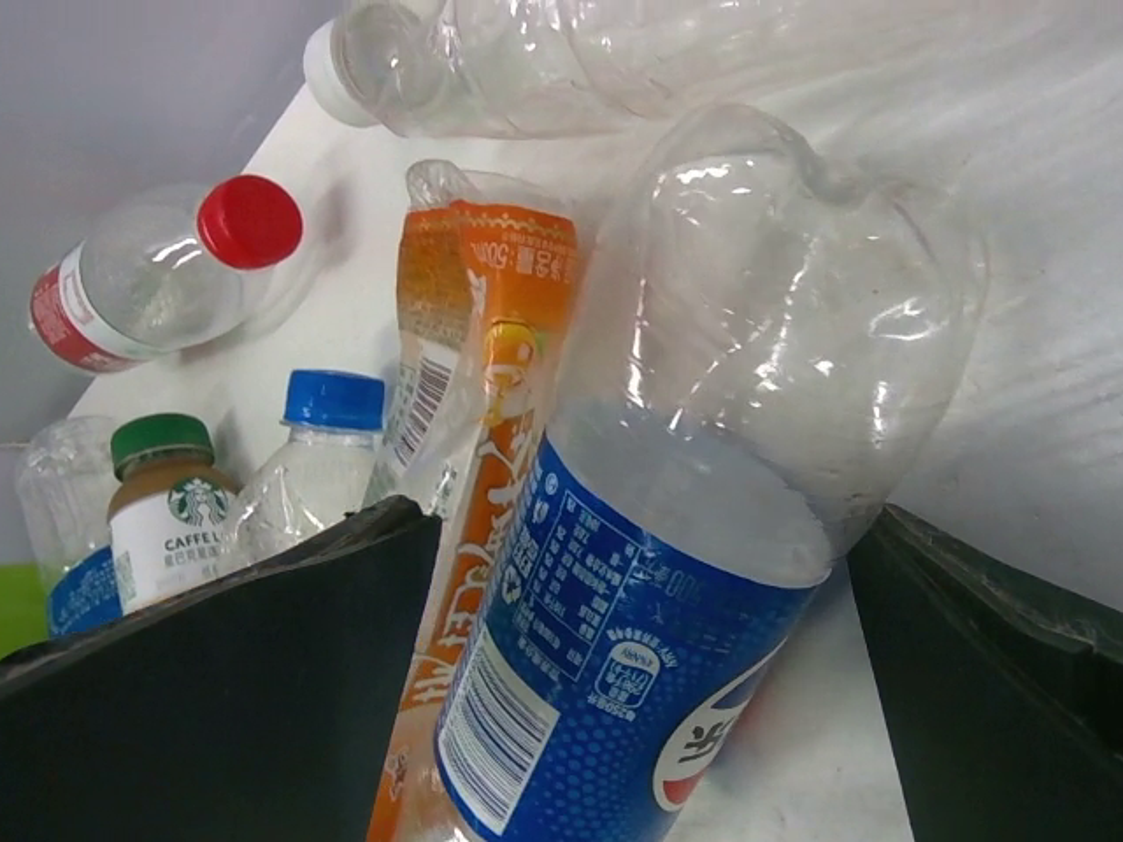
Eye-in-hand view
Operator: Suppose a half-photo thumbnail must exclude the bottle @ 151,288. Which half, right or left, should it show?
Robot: right
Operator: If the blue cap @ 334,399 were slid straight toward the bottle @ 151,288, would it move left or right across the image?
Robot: left
